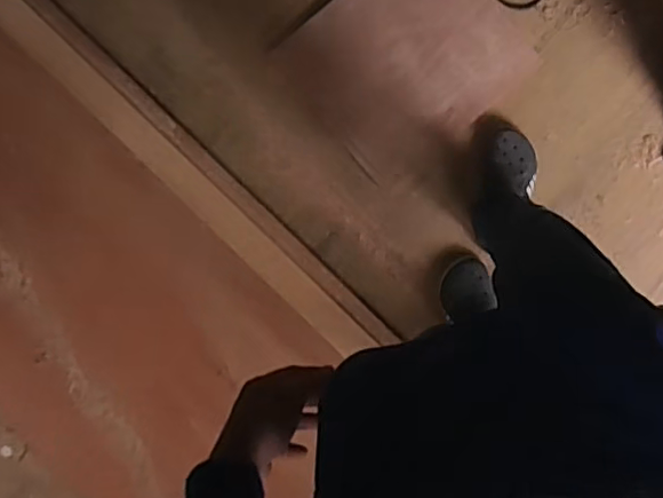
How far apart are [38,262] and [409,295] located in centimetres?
81.0

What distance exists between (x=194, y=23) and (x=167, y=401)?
2.747ft

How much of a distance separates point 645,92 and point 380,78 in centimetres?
59.3

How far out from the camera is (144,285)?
1525mm

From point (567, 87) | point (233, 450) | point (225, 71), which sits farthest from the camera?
point (225, 71)

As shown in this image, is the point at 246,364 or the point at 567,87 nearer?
the point at 567,87

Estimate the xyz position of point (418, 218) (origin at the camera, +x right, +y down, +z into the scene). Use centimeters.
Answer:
(19.9, -7.1, 142.4)

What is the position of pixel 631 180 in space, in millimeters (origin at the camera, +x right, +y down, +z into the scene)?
(667, -149, 1325)

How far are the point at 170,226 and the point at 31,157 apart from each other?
12.83 inches

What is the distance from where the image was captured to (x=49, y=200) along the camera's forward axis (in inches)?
59.61

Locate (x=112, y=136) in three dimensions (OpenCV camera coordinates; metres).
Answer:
(-0.460, -0.251, 1.471)

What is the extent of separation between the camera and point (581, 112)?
1325mm

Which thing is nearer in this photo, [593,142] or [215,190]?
[593,142]

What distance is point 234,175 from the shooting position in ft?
4.847

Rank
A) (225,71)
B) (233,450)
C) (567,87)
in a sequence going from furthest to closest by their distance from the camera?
(225,71) → (567,87) → (233,450)

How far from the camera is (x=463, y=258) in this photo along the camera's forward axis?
1.412m

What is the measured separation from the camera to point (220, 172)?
1478 millimetres

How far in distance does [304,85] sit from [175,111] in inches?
11.27

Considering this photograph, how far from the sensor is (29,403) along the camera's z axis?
163.2 centimetres

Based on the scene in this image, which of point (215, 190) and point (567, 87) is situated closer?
point (567, 87)

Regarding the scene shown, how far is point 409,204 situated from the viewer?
1425 mm

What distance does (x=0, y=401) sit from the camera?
5.457 ft

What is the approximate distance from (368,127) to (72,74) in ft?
2.088
